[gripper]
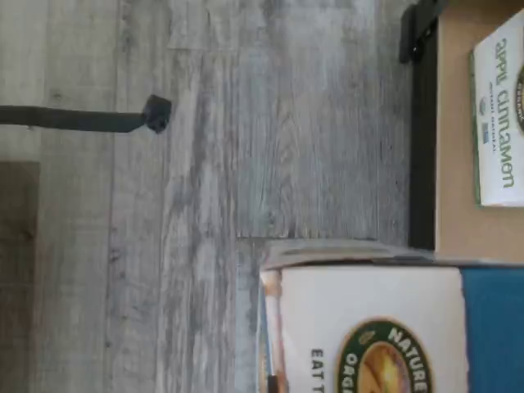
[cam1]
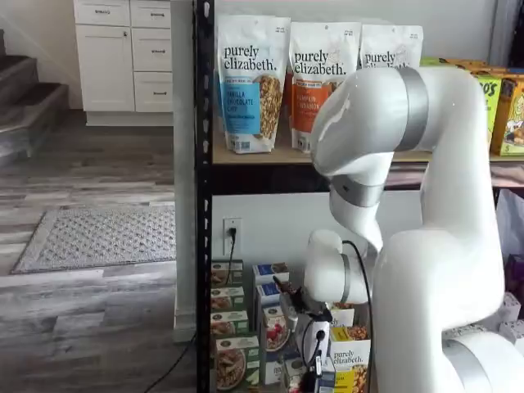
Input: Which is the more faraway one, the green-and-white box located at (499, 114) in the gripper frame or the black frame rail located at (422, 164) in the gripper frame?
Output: The black frame rail, it's more distant.
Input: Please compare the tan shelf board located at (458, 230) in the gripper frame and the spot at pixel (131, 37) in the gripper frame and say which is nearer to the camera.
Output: Closer: the tan shelf board located at (458, 230) in the gripper frame
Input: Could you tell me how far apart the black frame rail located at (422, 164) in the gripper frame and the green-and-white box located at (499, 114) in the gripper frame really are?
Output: About 9.0 cm, straight-line.
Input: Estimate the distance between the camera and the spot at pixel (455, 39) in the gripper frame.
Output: Roughly 39.7 cm from the viewpoint.
